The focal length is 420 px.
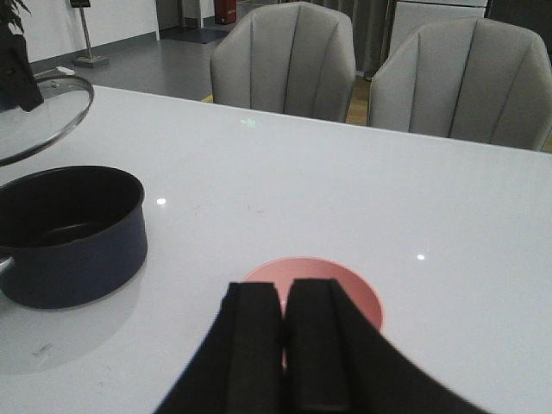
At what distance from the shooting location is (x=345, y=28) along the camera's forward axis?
4.141 ft

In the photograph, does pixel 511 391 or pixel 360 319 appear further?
pixel 511 391

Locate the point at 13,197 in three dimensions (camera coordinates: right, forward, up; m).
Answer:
(-0.290, 0.478, 0.000)

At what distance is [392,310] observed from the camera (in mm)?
446

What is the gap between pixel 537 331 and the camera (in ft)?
1.40

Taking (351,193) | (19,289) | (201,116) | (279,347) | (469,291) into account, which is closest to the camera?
(279,347)

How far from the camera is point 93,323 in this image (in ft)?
1.38

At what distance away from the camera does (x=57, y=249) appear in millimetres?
385

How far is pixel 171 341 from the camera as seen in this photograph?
15.96 inches

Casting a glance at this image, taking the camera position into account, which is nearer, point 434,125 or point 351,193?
point 351,193

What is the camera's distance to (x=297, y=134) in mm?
853

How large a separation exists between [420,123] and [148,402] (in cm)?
107.9

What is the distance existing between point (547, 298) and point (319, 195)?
1.024 ft

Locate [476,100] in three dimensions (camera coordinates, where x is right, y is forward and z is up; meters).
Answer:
(0.545, 1.150, 0.259)

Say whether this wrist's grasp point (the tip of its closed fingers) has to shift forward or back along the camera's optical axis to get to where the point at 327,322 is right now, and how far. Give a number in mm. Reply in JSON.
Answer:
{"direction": "back", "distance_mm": 25}

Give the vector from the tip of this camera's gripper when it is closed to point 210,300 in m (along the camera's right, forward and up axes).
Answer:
(-0.070, 0.336, -0.078)

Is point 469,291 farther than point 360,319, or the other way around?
point 469,291

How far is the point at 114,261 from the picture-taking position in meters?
0.44

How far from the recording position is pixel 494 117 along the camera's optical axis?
112.7 cm

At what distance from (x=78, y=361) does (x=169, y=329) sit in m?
0.08

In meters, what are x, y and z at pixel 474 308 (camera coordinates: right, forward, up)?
(0.213, 0.453, -0.118)

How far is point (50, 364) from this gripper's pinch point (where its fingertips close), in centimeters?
35.1

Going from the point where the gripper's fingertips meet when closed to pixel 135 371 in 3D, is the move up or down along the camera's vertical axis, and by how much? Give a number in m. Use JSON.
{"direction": "down", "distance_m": 0.121}

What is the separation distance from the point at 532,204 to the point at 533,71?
572mm

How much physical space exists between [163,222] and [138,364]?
0.23 metres

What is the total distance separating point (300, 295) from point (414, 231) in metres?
0.51

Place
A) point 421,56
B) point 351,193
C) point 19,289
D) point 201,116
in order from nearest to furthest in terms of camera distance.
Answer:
point 19,289
point 351,193
point 201,116
point 421,56
